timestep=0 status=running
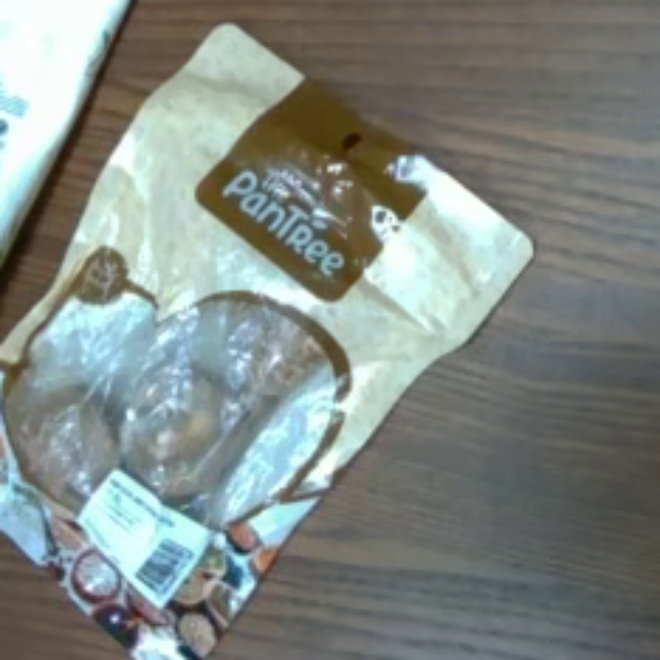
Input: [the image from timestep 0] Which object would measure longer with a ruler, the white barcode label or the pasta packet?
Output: the pasta packet
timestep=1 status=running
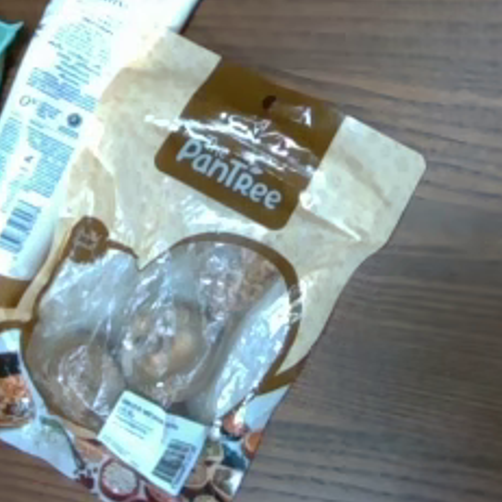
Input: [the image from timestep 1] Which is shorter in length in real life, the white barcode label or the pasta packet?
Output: the white barcode label
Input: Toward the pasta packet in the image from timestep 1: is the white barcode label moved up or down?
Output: up
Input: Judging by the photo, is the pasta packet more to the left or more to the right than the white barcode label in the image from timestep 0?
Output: right
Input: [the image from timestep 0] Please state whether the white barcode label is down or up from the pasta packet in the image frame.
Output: down
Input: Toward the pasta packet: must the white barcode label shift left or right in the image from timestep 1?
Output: right
